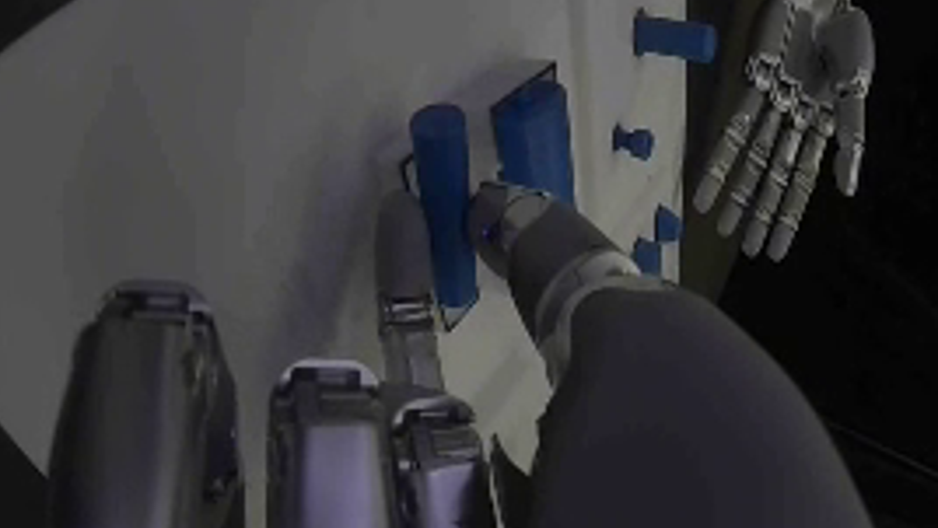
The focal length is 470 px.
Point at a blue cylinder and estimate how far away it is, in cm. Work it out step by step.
Position in the image: (533, 127)
Edges: (497, 146), (567, 140)
Size in pixels = √((567 - 497)² + (146 - 140)²) = 70 px
Real size ≈ 2.5 cm
Distance from the camera = focal length × real size / size in pixels = 470 × 2.5 / 70 = 16.8 cm
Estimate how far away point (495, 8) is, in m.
0.163
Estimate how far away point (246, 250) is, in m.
0.117
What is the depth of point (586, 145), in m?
0.230
